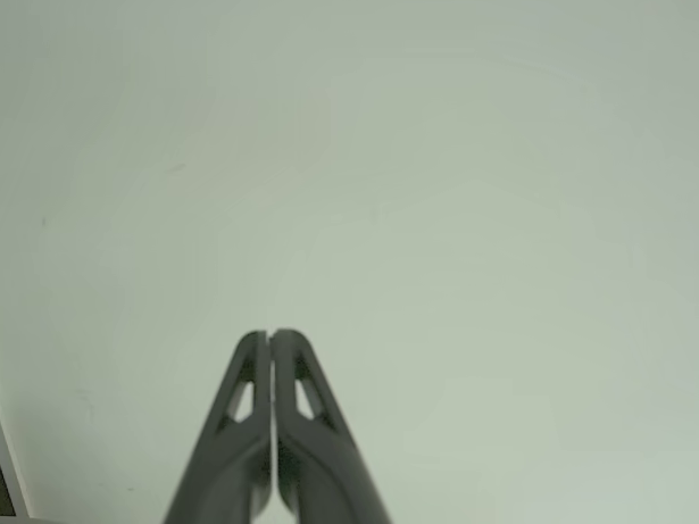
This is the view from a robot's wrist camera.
What is the distance between the camera and the surface at column 101, row 304? Tell me briefly.
That's 0.72m.
Would you say the surface at column 234, row 275 lies more than 0.4m from where the camera is? Return a boolean.
true
How far back from the lens is the surface at column 161, row 352? Tell me briefly.
Depth: 0.76m.
What distance separates the surface at column 266, row 288 from the camera? Tell me briefly.
0.73m, roughly.
How far does the surface at column 252, row 163 lie from the point of view of this shot? Tell me briefly.
It's about 0.66m away.
how far is the surface at column 133, row 233 from the surface at column 161, row 352 in real life
Tell me briefly.
Approximately 0.19m.
Tell me the distance from the viewpoint to the surface at column 590, row 256. Tell me briefly.
Roughly 0.75m from the viewpoint.
